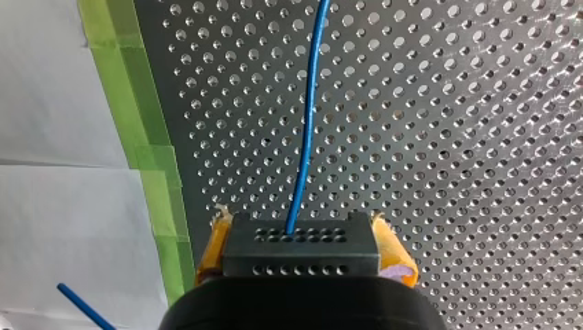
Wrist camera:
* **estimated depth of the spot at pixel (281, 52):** 34.9cm
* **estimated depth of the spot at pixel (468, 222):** 40.0cm
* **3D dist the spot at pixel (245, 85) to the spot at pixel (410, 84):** 14.1cm
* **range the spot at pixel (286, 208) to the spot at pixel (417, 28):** 20.4cm
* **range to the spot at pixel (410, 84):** 34.6cm
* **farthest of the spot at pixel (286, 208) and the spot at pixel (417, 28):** The spot at pixel (286, 208)
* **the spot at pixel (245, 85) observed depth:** 36.4cm
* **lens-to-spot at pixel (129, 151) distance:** 41.0cm
